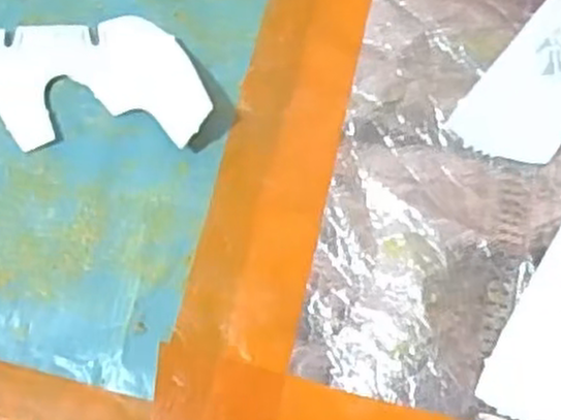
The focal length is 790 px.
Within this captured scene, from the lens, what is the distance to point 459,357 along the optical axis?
275mm

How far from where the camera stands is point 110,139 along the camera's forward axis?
295mm

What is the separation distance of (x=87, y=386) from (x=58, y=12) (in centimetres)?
15.0

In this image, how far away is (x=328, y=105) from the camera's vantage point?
30.1cm

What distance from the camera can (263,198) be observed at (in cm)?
28.5

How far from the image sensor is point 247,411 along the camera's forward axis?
10.40 inches

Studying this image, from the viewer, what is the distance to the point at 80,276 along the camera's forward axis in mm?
273

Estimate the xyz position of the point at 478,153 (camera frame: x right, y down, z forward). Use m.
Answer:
(0.074, -0.022, 0.305)

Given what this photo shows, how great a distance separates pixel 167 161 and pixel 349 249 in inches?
2.90

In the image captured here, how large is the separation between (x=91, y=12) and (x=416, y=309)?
171 mm

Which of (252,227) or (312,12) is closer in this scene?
(252,227)

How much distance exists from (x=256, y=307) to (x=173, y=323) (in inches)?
1.15

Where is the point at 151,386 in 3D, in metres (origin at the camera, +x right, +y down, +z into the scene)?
(-0.043, 0.059, 0.263)

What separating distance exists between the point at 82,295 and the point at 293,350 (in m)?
0.075

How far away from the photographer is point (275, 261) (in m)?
0.279

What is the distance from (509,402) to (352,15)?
155 millimetres

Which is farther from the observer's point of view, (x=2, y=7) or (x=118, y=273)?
(x=2, y=7)

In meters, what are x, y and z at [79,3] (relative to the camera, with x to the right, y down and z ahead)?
(-0.082, -0.084, 0.314)

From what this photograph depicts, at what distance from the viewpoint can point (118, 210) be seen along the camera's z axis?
0.930 feet

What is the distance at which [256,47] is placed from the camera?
0.311 meters

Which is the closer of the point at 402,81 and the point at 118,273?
the point at 118,273
